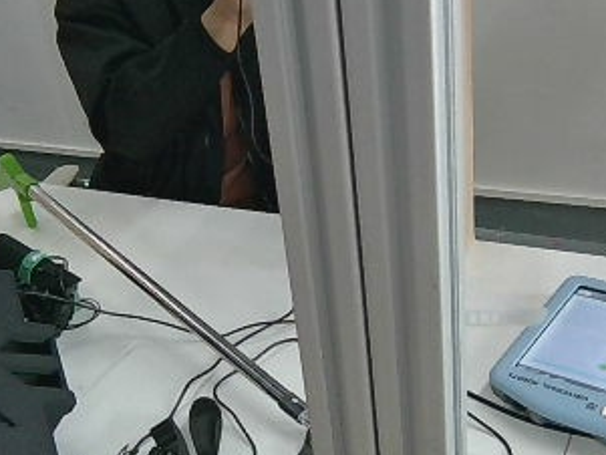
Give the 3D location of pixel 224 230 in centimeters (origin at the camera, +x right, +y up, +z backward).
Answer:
(-10.8, -0.4, -127.8)

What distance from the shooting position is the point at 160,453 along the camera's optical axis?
745mm

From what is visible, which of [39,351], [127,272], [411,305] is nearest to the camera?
[411,305]

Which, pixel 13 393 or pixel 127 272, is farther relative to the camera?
pixel 127 272

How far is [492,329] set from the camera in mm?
1027

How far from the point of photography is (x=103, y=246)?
44.79 inches

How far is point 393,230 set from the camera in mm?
327

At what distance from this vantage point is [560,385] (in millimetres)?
891

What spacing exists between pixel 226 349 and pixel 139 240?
0.348 meters

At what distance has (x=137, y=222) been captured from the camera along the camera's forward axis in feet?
4.342

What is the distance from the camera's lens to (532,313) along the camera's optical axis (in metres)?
1.042

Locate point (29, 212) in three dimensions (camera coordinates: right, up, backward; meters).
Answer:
(-0.392, 0.022, -1.321)

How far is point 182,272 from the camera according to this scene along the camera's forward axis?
3.919ft

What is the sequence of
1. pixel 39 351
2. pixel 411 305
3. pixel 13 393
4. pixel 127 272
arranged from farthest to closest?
1. pixel 127 272
2. pixel 39 351
3. pixel 13 393
4. pixel 411 305

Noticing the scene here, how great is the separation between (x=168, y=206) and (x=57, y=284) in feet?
1.050

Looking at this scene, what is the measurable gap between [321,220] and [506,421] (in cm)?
62.1

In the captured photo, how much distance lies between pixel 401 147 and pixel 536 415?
2.156 ft

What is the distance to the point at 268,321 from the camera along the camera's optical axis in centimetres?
108.6

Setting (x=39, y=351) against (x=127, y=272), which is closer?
(x=39, y=351)

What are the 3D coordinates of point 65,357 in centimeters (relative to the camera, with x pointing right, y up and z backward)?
(-27.6, -15.1, -106.6)

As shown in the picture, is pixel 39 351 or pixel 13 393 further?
pixel 39 351

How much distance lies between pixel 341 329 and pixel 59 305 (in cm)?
76.2
